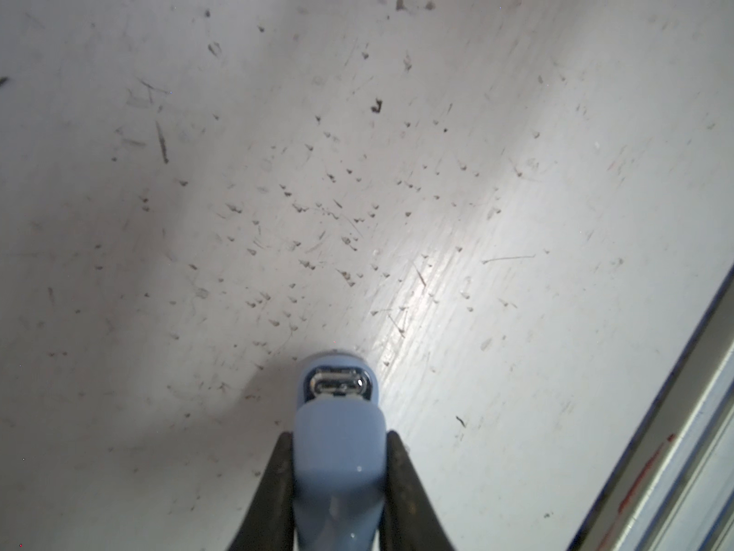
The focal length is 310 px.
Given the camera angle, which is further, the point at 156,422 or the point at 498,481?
the point at 498,481

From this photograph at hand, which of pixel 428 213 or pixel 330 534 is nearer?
pixel 330 534

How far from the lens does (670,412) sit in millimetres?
147

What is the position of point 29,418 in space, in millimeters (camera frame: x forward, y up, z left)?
(92, -44, 111)

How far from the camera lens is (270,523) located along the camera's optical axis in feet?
0.202

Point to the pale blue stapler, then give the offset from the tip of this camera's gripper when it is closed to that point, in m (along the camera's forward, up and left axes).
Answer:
(337, 458), offset (-0.024, 0.010, -0.003)

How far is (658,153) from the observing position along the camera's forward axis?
0.126m

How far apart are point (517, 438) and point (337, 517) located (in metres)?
0.090

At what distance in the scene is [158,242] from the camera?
93mm

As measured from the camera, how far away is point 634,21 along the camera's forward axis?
117mm

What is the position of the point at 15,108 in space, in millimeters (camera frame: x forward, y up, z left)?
(81, 46, 104)

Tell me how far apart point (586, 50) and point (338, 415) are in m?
0.140

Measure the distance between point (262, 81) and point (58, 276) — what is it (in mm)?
87

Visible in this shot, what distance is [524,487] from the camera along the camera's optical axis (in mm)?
134

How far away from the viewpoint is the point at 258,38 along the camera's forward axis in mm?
92

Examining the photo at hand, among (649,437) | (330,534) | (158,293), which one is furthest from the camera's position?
(649,437)

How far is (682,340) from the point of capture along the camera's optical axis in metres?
0.140
